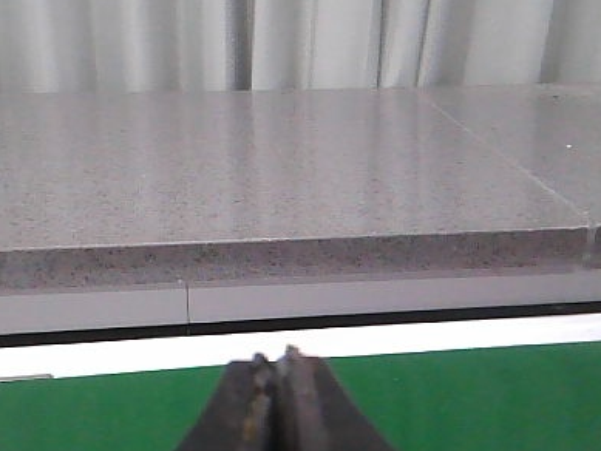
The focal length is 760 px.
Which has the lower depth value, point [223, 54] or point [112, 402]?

point [112, 402]

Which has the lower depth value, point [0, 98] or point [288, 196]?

point [288, 196]

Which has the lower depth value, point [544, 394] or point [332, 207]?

point [544, 394]

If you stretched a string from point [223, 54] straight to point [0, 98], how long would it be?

36.0 centimetres

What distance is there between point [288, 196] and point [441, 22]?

63.1 centimetres

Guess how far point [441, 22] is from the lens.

126.5 centimetres

